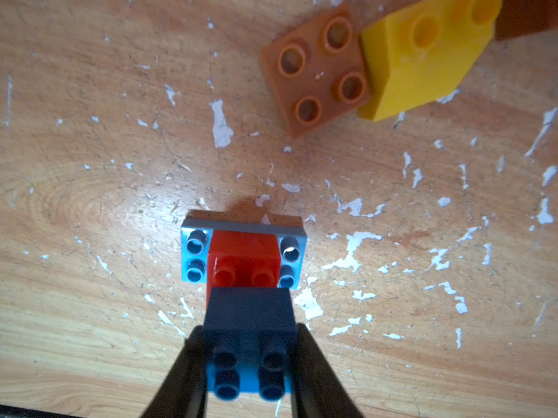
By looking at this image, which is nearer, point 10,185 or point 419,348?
point 10,185

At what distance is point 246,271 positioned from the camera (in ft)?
0.333

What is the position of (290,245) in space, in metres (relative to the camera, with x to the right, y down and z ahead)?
(0.005, 0.017, 0.119)

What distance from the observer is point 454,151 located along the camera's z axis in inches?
4.93

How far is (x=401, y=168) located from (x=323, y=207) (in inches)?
1.64

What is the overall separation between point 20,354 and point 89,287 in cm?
7.9

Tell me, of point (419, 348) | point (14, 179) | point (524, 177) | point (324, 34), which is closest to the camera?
point (324, 34)

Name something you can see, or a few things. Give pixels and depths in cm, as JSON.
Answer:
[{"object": "blue lego brick", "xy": [250, 326], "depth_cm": 7.8}, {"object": "red brick", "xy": [243, 253], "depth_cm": 10.0}, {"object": "light blue plate", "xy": [190, 253], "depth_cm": 11.3}]

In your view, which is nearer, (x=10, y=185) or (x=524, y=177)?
(x=10, y=185)

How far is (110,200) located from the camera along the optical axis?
0.110m

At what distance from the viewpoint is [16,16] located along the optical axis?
78mm

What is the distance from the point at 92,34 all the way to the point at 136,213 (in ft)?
0.244

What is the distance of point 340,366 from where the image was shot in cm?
17.7

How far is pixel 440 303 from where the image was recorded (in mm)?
164

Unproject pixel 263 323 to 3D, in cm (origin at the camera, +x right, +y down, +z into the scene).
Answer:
(-0.6, 3.6, 8.0)

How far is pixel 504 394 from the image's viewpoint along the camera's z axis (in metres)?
0.209

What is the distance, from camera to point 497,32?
10.7 cm

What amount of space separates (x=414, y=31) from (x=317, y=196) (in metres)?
0.069
